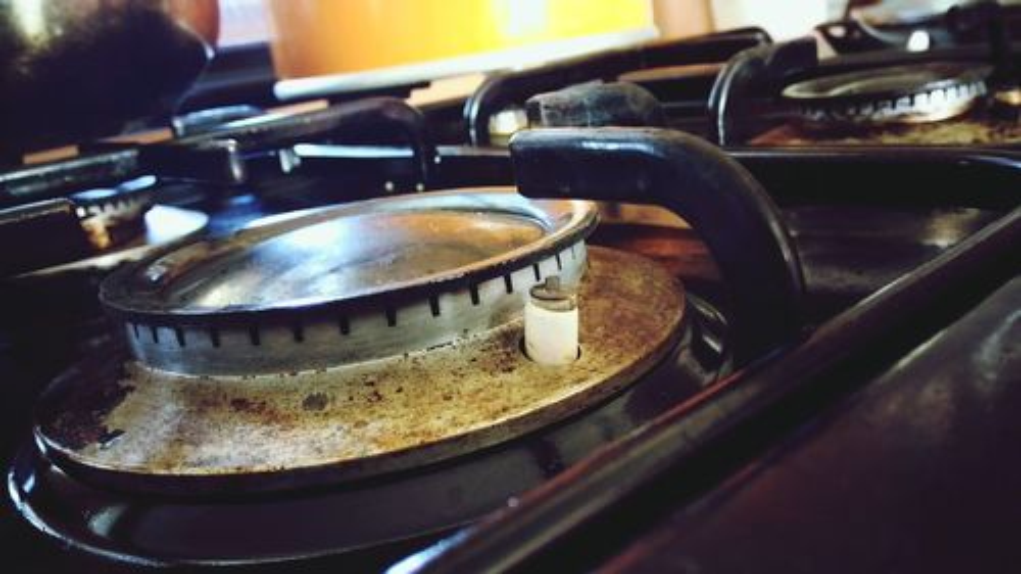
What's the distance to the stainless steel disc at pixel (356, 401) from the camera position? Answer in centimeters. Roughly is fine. I'd estimate 17 centimeters.
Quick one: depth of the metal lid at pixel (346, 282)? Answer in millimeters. I'd say 195 millimeters.
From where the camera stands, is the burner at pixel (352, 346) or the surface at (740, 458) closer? the surface at (740, 458)
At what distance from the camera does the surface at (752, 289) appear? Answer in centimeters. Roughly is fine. I'd say 15 centimeters.
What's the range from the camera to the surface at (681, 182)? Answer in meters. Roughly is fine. The camera is 0.16 meters from the surface at (681, 182).
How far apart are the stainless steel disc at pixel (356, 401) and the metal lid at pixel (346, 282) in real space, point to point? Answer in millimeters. roughly 34 millimeters
